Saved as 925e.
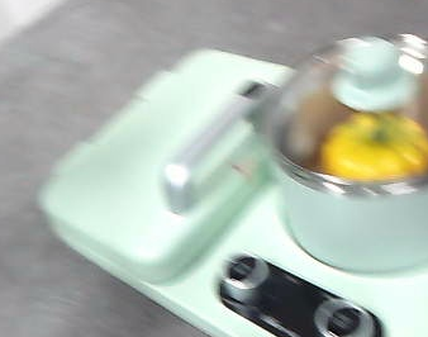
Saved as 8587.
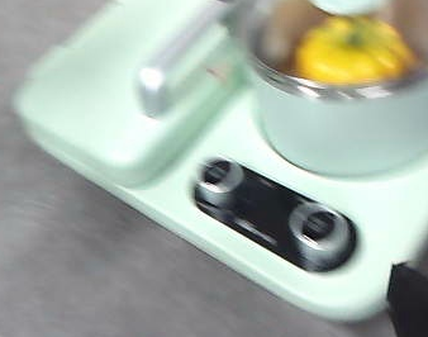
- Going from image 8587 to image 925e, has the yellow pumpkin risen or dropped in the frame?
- Dropped.
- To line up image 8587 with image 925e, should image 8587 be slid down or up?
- Down.
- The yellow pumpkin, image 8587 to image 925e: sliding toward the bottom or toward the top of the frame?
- Toward the bottom.
